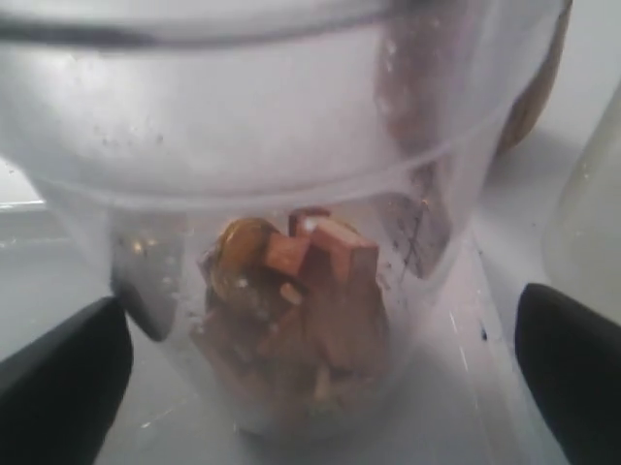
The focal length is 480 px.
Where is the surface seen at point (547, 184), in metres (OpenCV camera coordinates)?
(0.112, -0.012, 0.227)

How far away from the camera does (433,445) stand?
0.155 meters

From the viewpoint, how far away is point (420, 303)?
0.618 feet

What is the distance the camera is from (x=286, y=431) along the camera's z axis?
6.22 inches

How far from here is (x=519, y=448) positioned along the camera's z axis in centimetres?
15.4

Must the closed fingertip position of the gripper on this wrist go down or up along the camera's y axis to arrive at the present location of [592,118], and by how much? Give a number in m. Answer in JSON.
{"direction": "up", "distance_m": 0.083}

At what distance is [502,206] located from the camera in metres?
0.219

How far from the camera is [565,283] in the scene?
192 mm

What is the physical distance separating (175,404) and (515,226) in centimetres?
15.7

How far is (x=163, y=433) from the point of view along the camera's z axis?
0.159 meters

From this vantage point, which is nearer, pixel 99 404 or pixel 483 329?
pixel 99 404

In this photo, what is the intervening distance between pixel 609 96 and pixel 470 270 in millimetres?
154

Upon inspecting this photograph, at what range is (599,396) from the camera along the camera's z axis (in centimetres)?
8.9

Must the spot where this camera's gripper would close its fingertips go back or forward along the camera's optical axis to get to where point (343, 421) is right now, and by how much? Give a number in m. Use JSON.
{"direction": "forward", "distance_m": 0.040}

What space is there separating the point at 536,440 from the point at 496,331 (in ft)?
0.124

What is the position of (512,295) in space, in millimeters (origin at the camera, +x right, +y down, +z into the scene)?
(80, 34, 190)

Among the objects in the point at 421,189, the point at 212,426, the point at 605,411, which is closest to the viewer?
the point at 605,411

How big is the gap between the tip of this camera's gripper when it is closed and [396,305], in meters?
0.076

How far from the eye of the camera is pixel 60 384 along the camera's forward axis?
3.64 inches

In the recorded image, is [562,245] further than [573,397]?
Yes

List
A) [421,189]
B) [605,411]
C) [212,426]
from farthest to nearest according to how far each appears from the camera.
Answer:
[421,189]
[212,426]
[605,411]

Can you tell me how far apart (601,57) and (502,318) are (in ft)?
0.670

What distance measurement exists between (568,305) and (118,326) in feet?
0.335

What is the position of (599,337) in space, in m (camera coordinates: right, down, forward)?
(0.054, 0.024, 0.089)

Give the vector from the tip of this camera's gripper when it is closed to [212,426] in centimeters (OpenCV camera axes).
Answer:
(-3.4, 3.8, 4.0)

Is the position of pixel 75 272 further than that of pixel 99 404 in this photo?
Yes

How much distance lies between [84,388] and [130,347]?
0.074 feet
